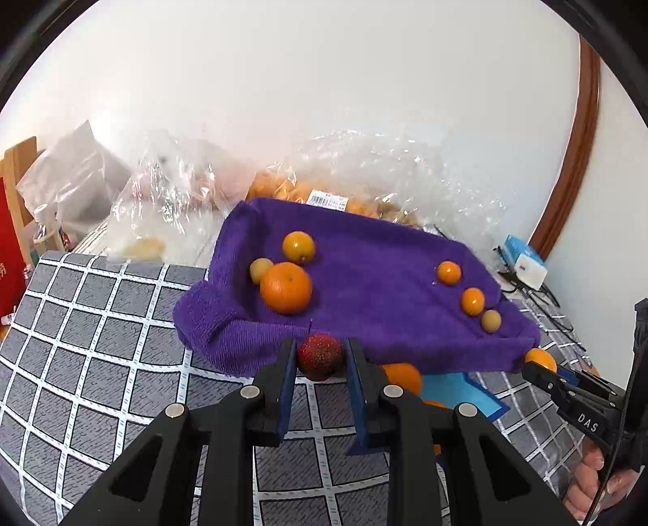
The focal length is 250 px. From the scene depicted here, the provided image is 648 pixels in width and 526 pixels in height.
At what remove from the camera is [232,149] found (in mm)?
385

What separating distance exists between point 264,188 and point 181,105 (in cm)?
24.8

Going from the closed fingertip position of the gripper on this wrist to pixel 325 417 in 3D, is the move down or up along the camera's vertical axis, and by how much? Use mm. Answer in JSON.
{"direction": "down", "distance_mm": 53}

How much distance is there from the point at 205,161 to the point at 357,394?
0.327 meters

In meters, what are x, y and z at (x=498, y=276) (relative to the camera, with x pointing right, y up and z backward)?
(0.346, 0.010, -0.394)

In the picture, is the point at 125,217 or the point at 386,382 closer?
the point at 386,382

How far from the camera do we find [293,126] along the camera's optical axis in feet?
1.218

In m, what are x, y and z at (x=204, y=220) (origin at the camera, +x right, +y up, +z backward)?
(-0.133, 0.070, -0.261)

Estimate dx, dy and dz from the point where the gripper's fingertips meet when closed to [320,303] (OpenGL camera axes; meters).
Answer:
(0.001, 0.015, -0.087)

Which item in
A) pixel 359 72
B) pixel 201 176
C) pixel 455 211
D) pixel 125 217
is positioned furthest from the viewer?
pixel 455 211

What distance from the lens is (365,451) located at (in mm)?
128

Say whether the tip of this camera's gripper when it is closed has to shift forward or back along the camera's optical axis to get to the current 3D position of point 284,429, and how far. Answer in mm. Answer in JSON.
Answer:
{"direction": "back", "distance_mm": 60}

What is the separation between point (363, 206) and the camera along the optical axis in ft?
1.219

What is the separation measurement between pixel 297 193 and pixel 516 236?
1.984 ft

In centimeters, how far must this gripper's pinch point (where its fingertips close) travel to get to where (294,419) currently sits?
5.4

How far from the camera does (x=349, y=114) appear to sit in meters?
0.363

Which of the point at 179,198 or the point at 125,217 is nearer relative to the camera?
the point at 125,217

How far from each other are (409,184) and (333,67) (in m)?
0.251

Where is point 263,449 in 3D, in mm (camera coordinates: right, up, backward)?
(-32, -97, -118)

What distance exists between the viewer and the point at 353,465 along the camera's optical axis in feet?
0.392

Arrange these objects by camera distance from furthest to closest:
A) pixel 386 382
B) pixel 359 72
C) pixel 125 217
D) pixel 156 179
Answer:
pixel 359 72 → pixel 156 179 → pixel 125 217 → pixel 386 382

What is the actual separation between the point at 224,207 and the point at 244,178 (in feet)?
0.198

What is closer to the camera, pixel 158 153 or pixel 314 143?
pixel 158 153

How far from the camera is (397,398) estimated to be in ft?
0.237

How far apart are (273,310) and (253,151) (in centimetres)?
33.7

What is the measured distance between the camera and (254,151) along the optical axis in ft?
1.289

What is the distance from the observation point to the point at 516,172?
1.376ft
